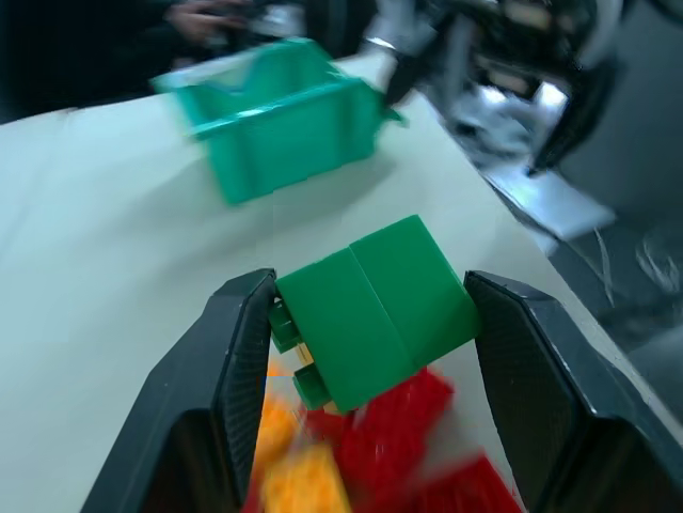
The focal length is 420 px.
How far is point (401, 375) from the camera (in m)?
0.09
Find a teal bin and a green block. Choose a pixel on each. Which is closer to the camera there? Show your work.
Teal bin: pixel (279, 118), depth ≈ 32.0 cm
Green block: pixel (375, 310), depth ≈ 9.6 cm
Depths: 9.6 < 32.0
Answer: green block
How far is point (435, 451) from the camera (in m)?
0.19
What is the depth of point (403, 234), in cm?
10.2
